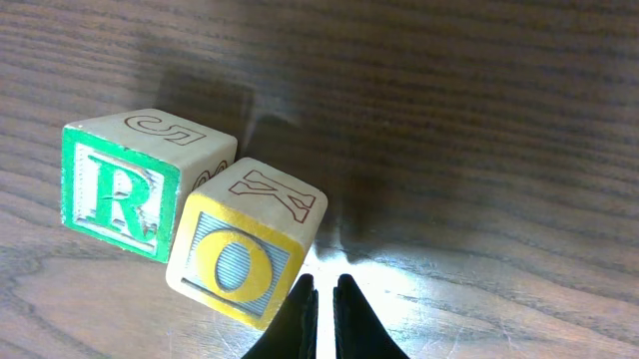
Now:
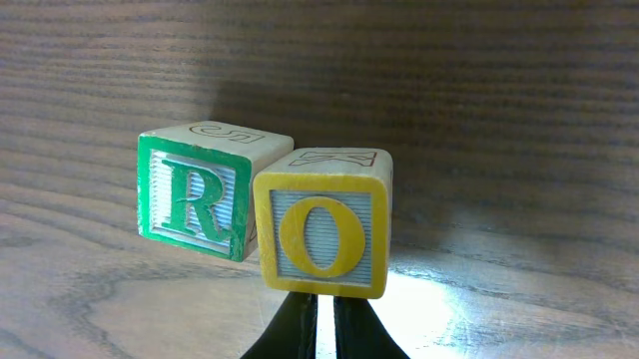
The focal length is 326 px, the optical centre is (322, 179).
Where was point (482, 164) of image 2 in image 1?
[402, 179]
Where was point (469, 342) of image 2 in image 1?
hidden
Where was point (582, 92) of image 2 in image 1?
[496, 123]
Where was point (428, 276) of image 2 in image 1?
hidden
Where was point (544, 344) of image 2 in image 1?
[444, 343]
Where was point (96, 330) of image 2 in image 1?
[23, 303]
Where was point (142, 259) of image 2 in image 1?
[71, 238]
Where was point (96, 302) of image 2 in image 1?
[22, 276]
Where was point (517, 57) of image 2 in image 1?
[441, 82]
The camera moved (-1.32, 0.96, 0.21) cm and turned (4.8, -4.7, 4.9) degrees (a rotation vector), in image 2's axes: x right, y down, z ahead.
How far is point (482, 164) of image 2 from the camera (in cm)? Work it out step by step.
In image 1: (402, 179)
Lens distortion: small
Without the rotation = (402, 179) rotated by (-4.8, 4.7, -4.9) degrees = (432, 198)
Shift in x = 432 - 482 = -50 px
Pixels from centre = 432 - 322 = 110 px
Depth = (focal length * move right - pixels from centre * move ahead) / shift = (326 * (-1.32) - 110 * 0.21) / (-50) = (-430.32 - 23.1) / (-50) = -453.42 / (-50) = 9.1 cm
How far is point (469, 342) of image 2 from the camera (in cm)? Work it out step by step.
In image 1: hidden, so can't triangulate
Depth: about 10.4 cm
